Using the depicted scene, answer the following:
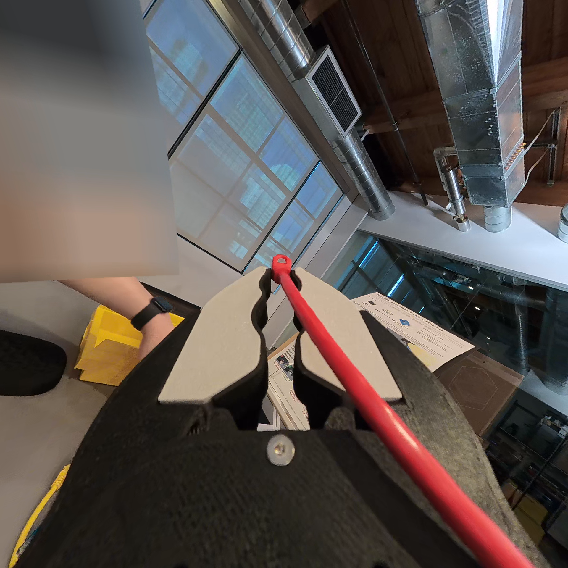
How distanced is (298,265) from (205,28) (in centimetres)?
291.2

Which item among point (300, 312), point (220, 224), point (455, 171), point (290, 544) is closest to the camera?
point (290, 544)

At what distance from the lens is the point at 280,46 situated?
2.066m

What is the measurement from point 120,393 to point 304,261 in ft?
13.057

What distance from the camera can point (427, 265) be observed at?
422.3 cm

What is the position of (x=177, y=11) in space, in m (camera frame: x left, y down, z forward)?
(0.979, -2.499, 2.187)

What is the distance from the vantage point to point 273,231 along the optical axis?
3594mm

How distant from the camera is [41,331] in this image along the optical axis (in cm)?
48.2

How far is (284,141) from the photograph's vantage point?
315.2 centimetres

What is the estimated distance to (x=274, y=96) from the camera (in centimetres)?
287.6

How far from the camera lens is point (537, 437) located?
13.698ft

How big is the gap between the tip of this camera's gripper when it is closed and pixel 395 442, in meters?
0.106

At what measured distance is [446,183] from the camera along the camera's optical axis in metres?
2.284

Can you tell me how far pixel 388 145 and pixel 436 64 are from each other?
6.448 ft

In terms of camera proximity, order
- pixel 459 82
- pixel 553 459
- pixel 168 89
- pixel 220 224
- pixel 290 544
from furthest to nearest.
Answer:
pixel 553 459 > pixel 220 224 > pixel 168 89 > pixel 459 82 > pixel 290 544

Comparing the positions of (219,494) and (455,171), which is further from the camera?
(455,171)

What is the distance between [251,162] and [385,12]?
1.809 m

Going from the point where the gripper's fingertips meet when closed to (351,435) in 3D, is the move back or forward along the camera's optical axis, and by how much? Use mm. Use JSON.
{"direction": "back", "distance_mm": 92}

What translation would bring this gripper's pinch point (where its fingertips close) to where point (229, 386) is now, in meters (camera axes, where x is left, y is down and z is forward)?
(0.014, 0.036, -0.078)

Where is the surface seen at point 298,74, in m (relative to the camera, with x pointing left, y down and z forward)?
(-0.136, -1.948, 2.212)

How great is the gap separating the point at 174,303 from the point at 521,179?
3.745 meters

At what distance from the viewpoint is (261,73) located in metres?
2.649

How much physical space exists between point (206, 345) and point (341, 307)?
0.176 feet

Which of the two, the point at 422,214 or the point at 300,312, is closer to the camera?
the point at 300,312

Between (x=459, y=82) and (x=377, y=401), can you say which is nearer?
(x=377, y=401)

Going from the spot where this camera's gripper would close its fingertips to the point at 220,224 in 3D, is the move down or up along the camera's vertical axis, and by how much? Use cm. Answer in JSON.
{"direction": "up", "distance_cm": 78.3}

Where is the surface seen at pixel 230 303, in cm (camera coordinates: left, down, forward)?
(2.3, 0.8, 10.0)
